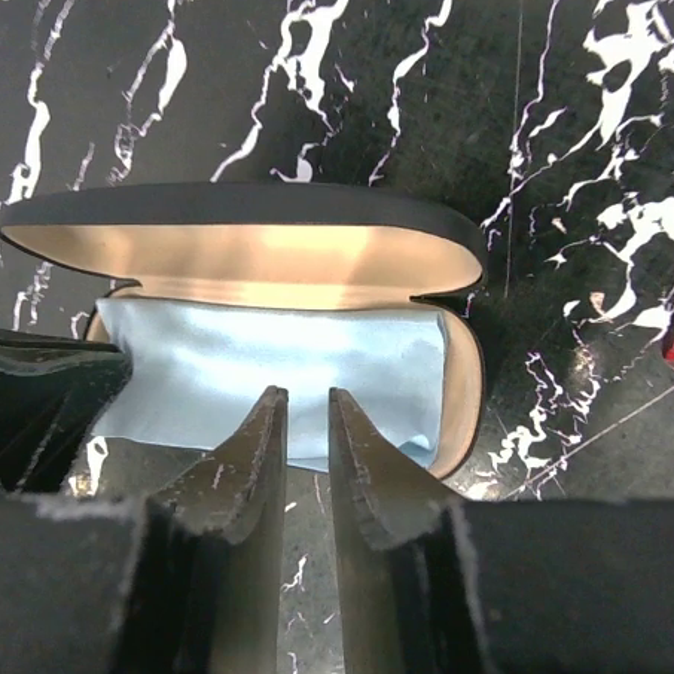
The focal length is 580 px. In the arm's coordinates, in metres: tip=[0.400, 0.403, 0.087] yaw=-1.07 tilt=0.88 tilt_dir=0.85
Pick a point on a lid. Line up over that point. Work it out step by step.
Lid: at (308, 247)
Going straight down, the gripper lands at: (369, 375)
Error right in the image ≈ -0.009 m
Error up in the image ≈ 0.042 m
Image right, in the arm's axes = (cos(yaw), sin(yaw)) = (cos(-1.07), sin(-1.07)) = (0.480, -0.877)
Image up, in the arm's axes = (-sin(yaw), cos(yaw)) = (0.877, 0.480)
Move = error right × image right + error up × image up = -0.009 × (0.480, -0.877) + 0.042 × (0.877, 0.480) = (0.033, 0.028) m
New position = tip + move = (0.400, 0.403) + (0.033, 0.028) = (0.433, 0.431) m
Distance to move = √(0.033² + 0.028²) = 0.043 m
Lined up to begin with (within 0.02 m)? 0.043 ≥ 0.02, so no
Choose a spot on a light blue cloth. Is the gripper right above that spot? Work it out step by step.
Light blue cloth: at (206, 359)
Going straight down, the gripper lands at: (369, 375)
Error right in the image ≈ -0.064 m
Error up in the image ≈ 0.003 m
Image right, in the arm's axes = (cos(yaw), sin(yaw)) = (cos(-1.07), sin(-1.07)) = (0.480, -0.877)
Image up, in the arm's axes = (-sin(yaw), cos(yaw)) = (0.877, 0.480)
Move = error right × image right + error up × image up = -0.064 × (0.480, -0.877) + 0.003 × (0.877, 0.480) = (-0.028, 0.058) m
New position = tip + move = (0.400, 0.403) + (-0.028, 0.058) = (0.372, 0.461) m
Distance to move = √((-0.028)² + 0.058²) = 0.064 m
Lined up (within 0.02 m)? 0.064 ≥ 0.02, so no
